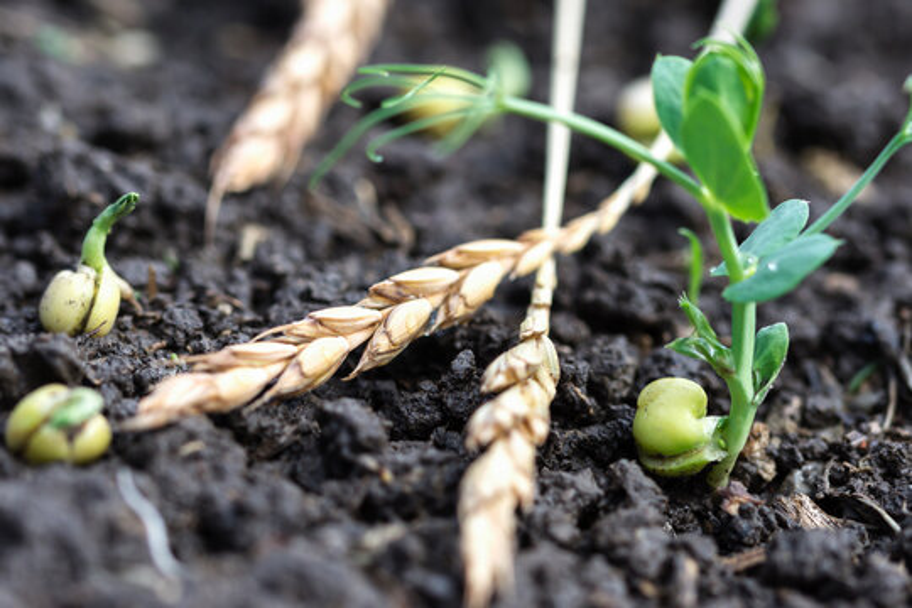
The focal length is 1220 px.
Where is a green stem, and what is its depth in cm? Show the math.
Pixel: (738, 353)
Edge pixels: (711, 201), (725, 485)
Apparent span = √((725 - 711)² + (485 - 201)²) = 284 px
Real span ≈ 3.2 cm
Depth = focal length · real span / apparent span = 1220 · 3.2 / 284 = 13.7 cm
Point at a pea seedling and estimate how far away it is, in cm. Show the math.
Pixel: (88, 282)
Edge pixels: (66, 333), (129, 193)
Apparent span = √((129 - 66)² + (333 - 193)²) = 154 px
Real span ≈ 1.8 cm
Depth = focal length · real span / apparent span = 1220 · 1.8 / 154 = 14.3 cm
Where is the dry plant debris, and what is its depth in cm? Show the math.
Pixel: (370, 323)
Edge pixels: (127, 424), (649, 181)
Apparent span = √((649 - 127)² + (424 - 181)²) = 576 px
Real span ≈ 6.7 cm
Depth = focal length · real span / apparent span = 1220 · 6.7 / 576 = 14.2 cm
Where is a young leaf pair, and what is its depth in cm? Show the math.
Pixel: (716, 122)
Edge pixels: (703, 43), (743, 220)
Apparent span = √((743 - 703)² + (220 - 43)²) = 181 px
Real span ≈ 1.9 cm
Depth = focal length · real span / apparent span = 1220 · 1.9 / 181 = 12.8 cm
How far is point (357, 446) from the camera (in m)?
0.132
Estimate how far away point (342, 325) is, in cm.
14.2
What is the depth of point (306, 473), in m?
0.134
